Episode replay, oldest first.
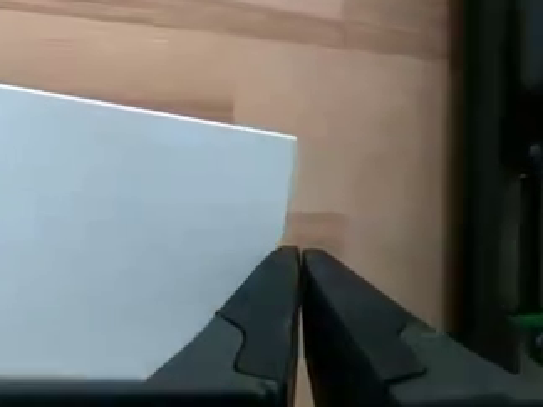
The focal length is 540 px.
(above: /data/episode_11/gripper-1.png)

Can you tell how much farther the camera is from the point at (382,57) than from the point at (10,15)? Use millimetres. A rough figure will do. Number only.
26
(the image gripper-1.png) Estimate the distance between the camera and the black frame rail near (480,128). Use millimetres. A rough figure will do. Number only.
146
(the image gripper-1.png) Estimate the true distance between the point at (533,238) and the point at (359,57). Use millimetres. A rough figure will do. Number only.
68
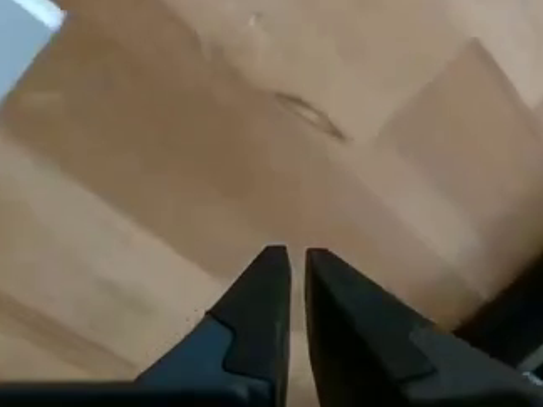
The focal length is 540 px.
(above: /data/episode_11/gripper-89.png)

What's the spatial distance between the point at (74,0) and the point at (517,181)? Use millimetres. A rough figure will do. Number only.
123
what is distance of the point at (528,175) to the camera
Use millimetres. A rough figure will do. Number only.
154
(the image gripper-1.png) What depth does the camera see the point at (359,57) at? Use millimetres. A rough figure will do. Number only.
144
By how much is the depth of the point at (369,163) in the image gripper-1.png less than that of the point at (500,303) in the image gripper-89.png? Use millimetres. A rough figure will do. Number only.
24
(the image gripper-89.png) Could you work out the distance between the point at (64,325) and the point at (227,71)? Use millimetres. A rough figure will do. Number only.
78
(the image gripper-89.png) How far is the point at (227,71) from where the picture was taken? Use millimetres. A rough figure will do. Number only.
119
